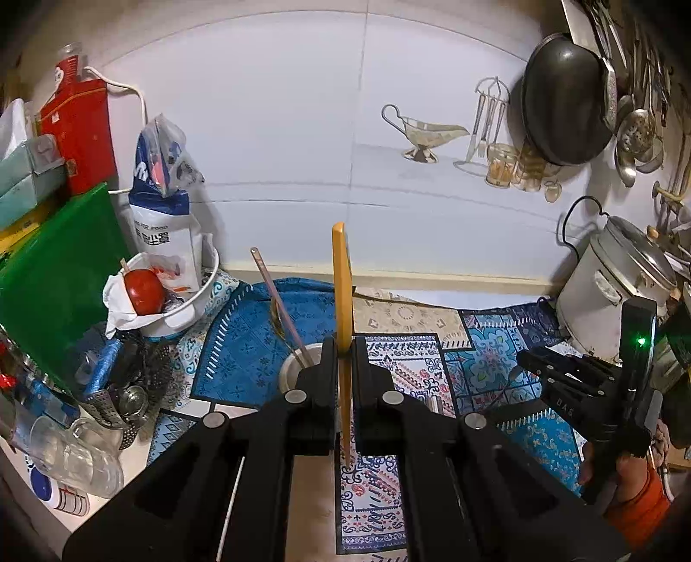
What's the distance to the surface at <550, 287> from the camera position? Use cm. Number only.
51.5
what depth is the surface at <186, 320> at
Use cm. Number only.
30.1
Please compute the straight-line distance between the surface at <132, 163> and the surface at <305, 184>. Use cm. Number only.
32.5
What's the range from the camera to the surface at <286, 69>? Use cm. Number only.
26.4
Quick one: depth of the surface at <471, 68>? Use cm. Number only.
25.3
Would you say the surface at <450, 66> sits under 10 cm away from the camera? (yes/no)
No.
